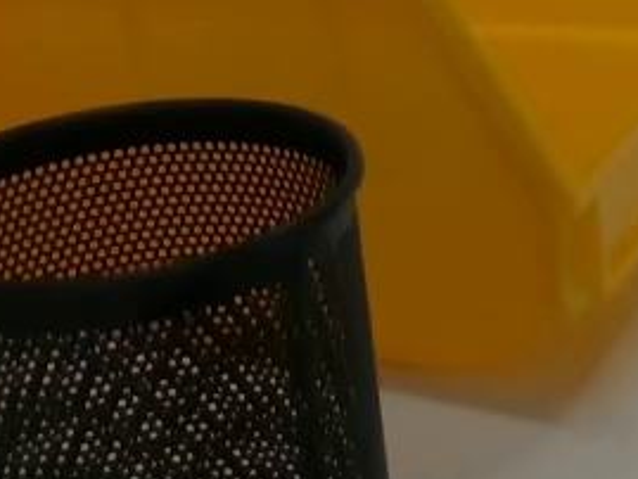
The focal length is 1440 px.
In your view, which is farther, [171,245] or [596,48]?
[596,48]

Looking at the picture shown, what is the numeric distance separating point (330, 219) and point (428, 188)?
119 millimetres

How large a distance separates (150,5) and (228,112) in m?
0.095

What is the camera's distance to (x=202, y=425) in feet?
0.733

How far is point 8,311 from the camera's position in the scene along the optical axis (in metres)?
0.211

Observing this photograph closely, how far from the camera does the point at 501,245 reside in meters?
0.339

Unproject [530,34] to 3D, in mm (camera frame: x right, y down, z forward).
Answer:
(67, -65, 451)

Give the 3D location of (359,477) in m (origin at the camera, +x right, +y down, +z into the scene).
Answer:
(0.007, 0.040, 0.247)

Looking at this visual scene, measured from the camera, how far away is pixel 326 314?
231mm

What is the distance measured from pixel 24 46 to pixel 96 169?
122 mm

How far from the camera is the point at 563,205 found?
325mm

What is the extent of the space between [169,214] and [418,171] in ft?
0.260

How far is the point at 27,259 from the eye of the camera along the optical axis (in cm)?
27.6

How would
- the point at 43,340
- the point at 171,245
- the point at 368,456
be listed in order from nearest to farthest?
1. the point at 43,340
2. the point at 368,456
3. the point at 171,245

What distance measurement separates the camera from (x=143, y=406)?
0.219 m

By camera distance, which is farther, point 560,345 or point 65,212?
point 560,345

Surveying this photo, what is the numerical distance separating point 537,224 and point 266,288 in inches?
4.99

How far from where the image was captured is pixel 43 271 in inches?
10.98

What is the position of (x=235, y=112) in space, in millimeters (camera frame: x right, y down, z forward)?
(-16, -24, 276)

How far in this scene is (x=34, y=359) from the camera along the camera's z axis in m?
0.215

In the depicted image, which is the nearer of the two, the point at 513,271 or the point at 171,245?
the point at 171,245

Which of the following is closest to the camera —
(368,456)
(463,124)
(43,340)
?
(43,340)
